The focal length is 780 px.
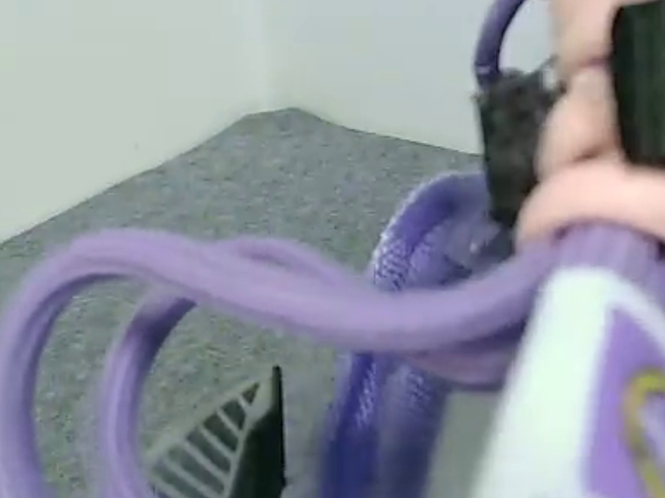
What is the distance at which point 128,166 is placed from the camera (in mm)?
710

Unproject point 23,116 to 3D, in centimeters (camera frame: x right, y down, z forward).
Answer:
(-23.9, -10.2, 60.9)

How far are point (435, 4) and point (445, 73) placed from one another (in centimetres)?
6.3

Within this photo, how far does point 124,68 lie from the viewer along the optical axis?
685 millimetres

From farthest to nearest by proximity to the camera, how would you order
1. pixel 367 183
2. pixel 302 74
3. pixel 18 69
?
1. pixel 302 74
2. pixel 367 183
3. pixel 18 69

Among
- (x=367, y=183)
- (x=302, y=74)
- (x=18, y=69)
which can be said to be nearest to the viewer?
(x=18, y=69)

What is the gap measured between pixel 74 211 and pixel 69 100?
0.090 metres

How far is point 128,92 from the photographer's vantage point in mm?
694

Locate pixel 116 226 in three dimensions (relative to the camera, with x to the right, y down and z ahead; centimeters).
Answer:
(-17.5, -1.8, 63.5)

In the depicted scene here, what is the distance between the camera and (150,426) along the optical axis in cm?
42.5

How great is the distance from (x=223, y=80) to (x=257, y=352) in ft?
1.309

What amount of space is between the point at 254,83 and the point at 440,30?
217 mm

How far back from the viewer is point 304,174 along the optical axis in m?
0.714

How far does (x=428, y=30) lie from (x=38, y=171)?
0.369 m

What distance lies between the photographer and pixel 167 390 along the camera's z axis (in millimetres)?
451

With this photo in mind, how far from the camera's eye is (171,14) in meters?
0.719

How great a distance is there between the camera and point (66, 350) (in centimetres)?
48.6

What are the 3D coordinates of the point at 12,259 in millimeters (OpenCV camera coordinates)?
(-240, 8, 589)

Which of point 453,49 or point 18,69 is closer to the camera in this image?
point 18,69

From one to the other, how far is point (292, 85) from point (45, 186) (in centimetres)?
30.1

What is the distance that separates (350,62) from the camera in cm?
78.9

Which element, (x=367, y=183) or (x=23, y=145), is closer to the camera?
(x=23, y=145)

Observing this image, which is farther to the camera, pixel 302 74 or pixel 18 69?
pixel 302 74
